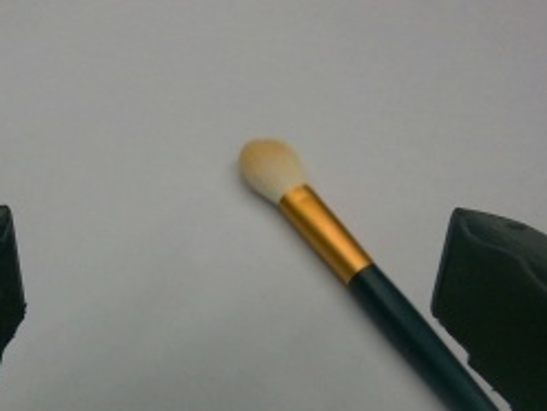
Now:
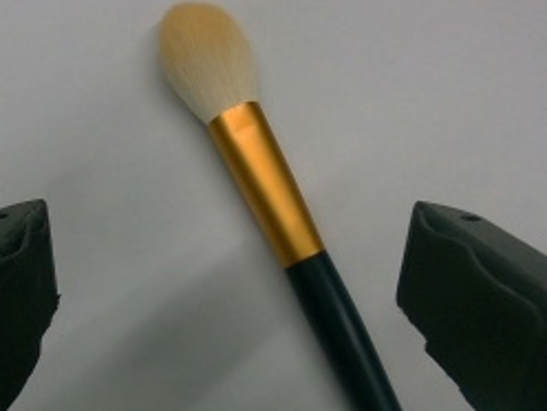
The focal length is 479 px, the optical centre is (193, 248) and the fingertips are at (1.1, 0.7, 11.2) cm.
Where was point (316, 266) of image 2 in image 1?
[372, 277]
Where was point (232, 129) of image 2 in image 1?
[295, 201]
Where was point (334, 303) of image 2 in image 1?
[392, 301]
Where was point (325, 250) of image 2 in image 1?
[374, 263]
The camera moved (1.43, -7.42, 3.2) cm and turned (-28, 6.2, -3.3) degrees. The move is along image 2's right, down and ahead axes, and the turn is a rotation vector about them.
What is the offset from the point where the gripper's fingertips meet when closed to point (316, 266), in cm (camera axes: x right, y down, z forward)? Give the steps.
In image 1: (372, 277)
Lens distortion: small
With the camera's turn undone = (372, 277) rotated by (28, -6.2, 3.3) degrees = (332, 43)
Shift in y = 43 - 266 = -223 px
Pixels from centre = 43 - 248 = -205 px
Depth = (focal length × move down - pixels from centre × move ahead) / shift = (479 × (-7.42) - (-205) × 3.2) / (-223) = (-3554.18 - (-656)) / (-223) = -2898.18 / (-223) = 13.0 cm
Right of the camera = (x - centre x) × depth / focal length = (316 - 193) × 13.0 / 479 = 3.3 cm
Down from the camera = (y - centre y) × depth / focal length = (266 - 248) × 13.0 / 479 = 0.5 cm
Offset = (right, down, depth) - fingertips = (3.3, 0.5, 13.0) - (1.1, 0.7, 11.2) = (2.2, -0.2, 1.8) cm
Between the fingers? no
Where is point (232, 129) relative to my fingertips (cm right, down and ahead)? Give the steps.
In image 1: (295, 201)
Lens distortion: small
With the camera's turn undone = (295, 201) rotated by (28, -6.2, 3.3) degrees = (265, -60)
Shift in y = -60 - 129 = -189 px
Pixels from centre = -60 - 248 = -308 px
Depth = (focal length × move down - pixels from centre × move ahead) / shift = (479 × (-7.42) - (-308) × 3.2) / (-189) = (-3554.18 - (-985.6)) / (-189) = -2568.58 / (-189) = 13.6 cm
Right of the camera = (x - centre x) × depth / focal length = (232 - 193) × 13.6 / 479 = 1.1 cm
Down from the camera = (y - centre y) × depth / focal length = (129 - 248) × 13.6 / 479 = -3.4 cm
Offset = (right, down, depth) - fingertips = (1.1, -3.4, 13.6) - (1.1, 0.7, 11.2) = (0.0, -4.1, 2.4) cm
Between the fingers? no
